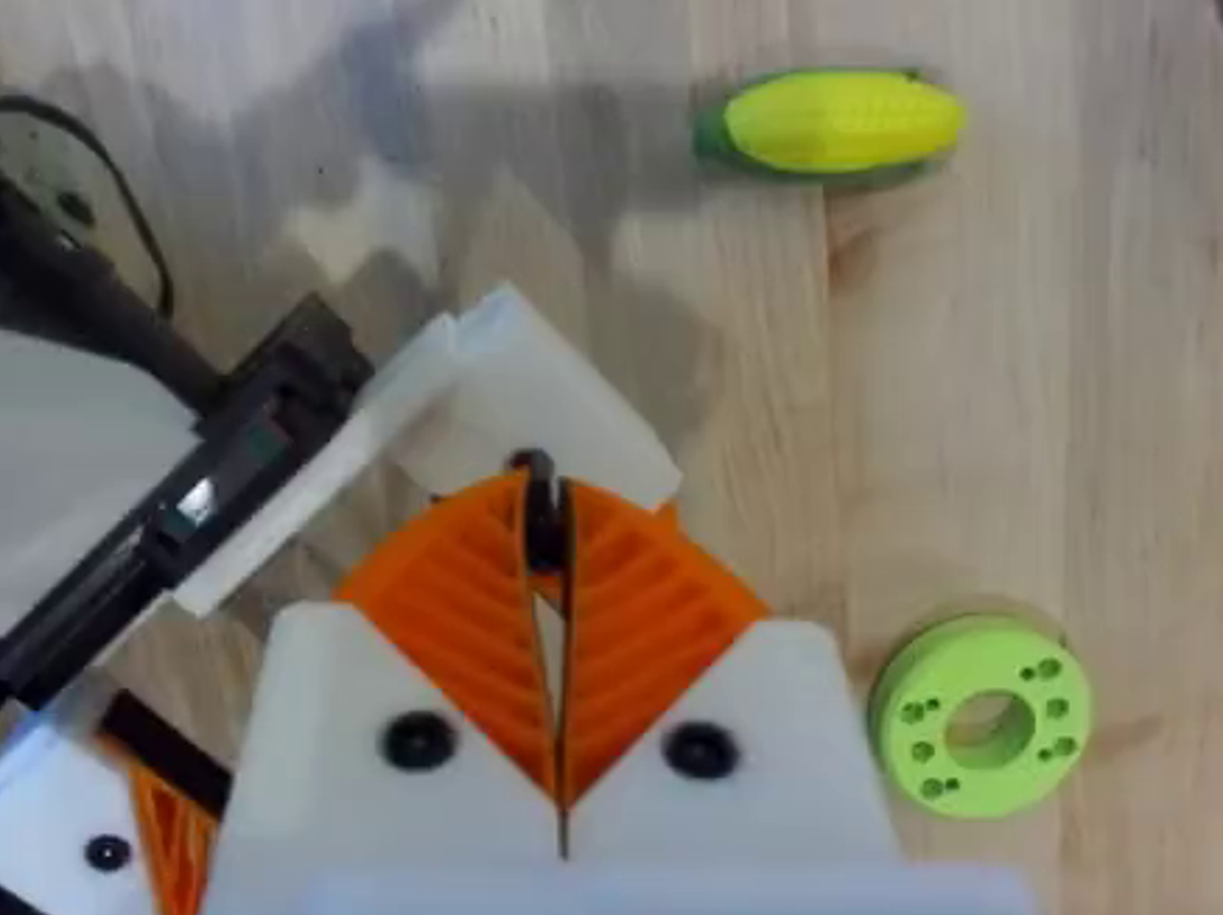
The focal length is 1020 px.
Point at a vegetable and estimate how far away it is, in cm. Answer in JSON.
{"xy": [840, 121], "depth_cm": 33.5}
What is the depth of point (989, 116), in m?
0.36
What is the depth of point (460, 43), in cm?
34.6
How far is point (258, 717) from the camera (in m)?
0.14
